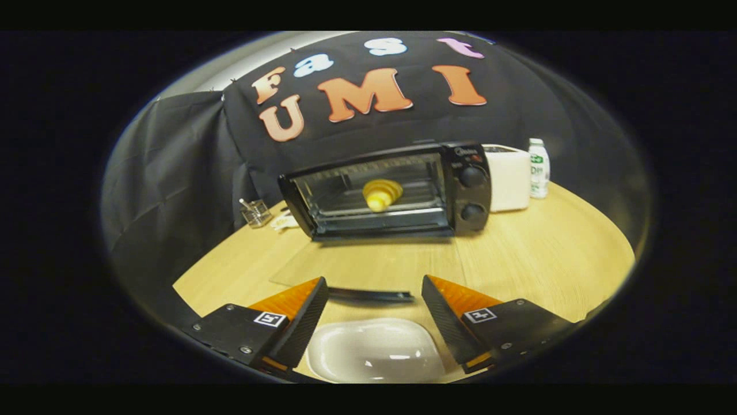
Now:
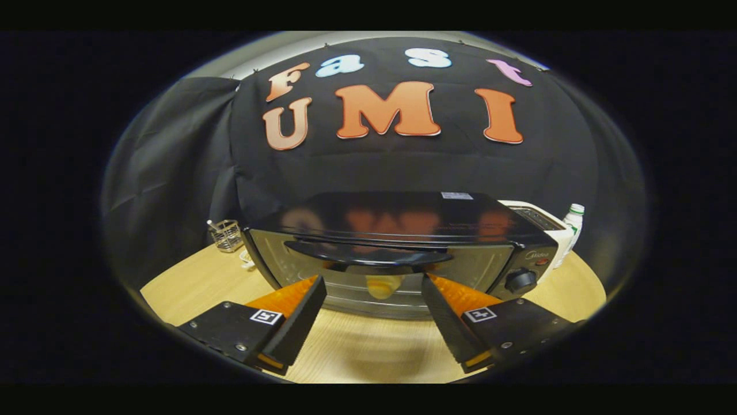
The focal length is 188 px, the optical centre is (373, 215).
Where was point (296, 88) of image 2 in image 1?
[281, 89]
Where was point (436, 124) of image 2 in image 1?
[407, 98]
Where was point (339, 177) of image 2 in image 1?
[339, 154]
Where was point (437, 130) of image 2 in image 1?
[410, 103]
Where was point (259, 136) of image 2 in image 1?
[261, 133]
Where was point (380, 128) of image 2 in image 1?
[363, 109]
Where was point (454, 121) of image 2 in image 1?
[422, 94]
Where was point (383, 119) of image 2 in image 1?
[363, 102]
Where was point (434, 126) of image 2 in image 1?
[406, 100]
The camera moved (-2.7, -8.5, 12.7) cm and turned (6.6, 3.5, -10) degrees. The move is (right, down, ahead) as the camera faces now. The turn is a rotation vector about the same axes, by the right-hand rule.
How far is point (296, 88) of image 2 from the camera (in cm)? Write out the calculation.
In image 1: (281, 89)
Lens distortion: too large to triangulate
Depth ≈ 60.3 cm
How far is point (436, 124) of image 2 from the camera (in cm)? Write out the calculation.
In image 1: (407, 98)
Lens distortion: too large to triangulate
Depth ≈ 56.0 cm
